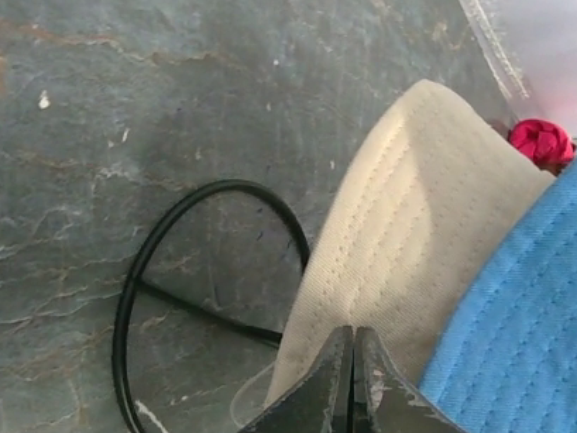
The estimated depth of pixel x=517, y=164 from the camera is 0.167 m.
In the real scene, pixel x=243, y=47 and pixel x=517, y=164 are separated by 0.158 m, point to point.
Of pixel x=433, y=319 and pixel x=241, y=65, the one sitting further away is pixel x=241, y=65.
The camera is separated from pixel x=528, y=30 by 0.577 m.
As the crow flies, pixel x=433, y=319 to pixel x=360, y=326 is 0.026 m.
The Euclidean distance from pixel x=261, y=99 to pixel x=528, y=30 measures 0.418 m.
